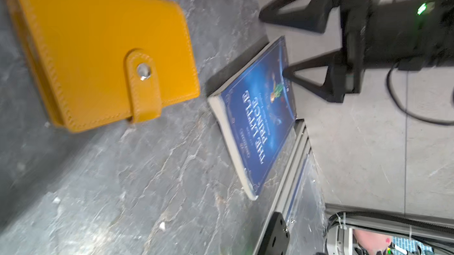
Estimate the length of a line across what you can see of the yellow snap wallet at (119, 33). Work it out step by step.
True span ≈ 10.9 cm
Edge pixels: (24, 53), (185, 20)
Apparent span = sqrt((185 - 24)^2 + (53 - 20)^2) = 164 px
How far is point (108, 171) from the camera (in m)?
0.15
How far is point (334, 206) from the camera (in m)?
0.60
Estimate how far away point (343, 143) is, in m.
0.47
